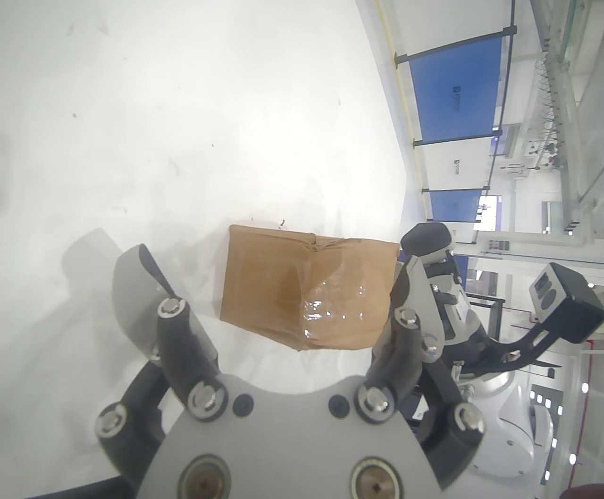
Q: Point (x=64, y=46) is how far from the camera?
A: 9.2 cm.
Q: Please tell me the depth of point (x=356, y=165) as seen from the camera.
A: 37.9 cm.
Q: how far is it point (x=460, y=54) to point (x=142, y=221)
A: 359.8 cm.
